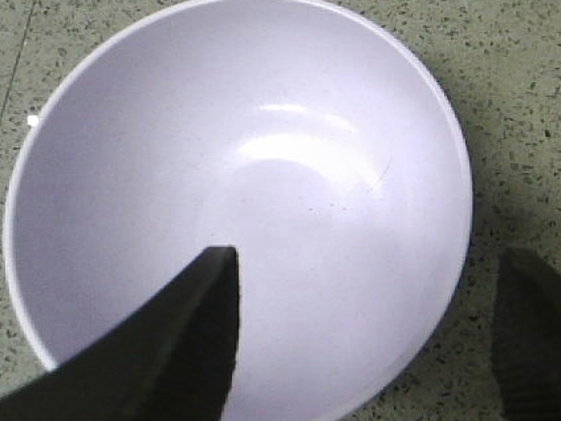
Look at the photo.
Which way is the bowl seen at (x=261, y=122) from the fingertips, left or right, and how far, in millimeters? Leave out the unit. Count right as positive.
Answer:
-39
